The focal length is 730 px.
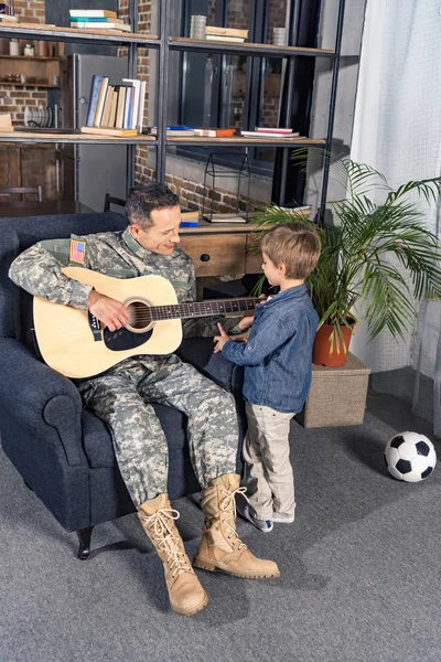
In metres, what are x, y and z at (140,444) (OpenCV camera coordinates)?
(-0.24, 0.34, 2.21)

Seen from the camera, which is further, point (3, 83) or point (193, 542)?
point (3, 83)

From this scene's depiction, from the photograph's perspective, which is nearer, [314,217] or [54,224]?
[54,224]

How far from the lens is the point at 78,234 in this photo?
2834 mm

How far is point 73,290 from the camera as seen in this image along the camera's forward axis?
238 centimetres

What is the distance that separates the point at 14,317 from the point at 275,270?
3.13 feet

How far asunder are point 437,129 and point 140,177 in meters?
3.79

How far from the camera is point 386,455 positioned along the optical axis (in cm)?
286

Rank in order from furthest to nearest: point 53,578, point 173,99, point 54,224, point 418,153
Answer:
point 173,99 > point 418,153 > point 54,224 > point 53,578

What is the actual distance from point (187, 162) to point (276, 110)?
803 mm

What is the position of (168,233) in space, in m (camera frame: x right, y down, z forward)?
(-0.19, -0.34, 2.57)

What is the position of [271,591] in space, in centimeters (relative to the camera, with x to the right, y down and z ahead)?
(15, 79, 220)

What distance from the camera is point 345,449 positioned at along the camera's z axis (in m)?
3.12

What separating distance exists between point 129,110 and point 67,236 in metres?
0.85

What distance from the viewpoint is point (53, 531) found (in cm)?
246

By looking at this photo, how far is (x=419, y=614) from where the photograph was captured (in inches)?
83.7

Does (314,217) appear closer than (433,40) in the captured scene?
No

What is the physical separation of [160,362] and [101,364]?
24 centimetres

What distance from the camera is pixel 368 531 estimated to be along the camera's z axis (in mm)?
2541

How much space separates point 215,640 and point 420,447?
1.20m

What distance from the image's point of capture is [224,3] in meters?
5.48

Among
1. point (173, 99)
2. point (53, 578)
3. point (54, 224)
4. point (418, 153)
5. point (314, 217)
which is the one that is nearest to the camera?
point (53, 578)

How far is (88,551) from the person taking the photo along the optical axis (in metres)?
2.33
